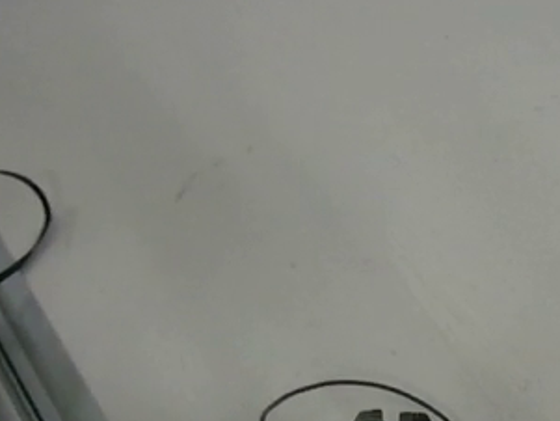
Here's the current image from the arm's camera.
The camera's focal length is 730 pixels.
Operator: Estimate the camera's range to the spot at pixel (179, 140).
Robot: Approx. 52.4 centimeters
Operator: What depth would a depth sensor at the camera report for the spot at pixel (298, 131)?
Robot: Approx. 50.1 centimeters
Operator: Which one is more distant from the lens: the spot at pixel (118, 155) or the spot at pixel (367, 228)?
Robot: The spot at pixel (118, 155)
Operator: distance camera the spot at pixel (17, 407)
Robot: Approx. 46.5 centimeters
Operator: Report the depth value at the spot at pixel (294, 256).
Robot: Approx. 46.1 centimeters
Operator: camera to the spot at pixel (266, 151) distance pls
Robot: Approx. 50.0 centimeters
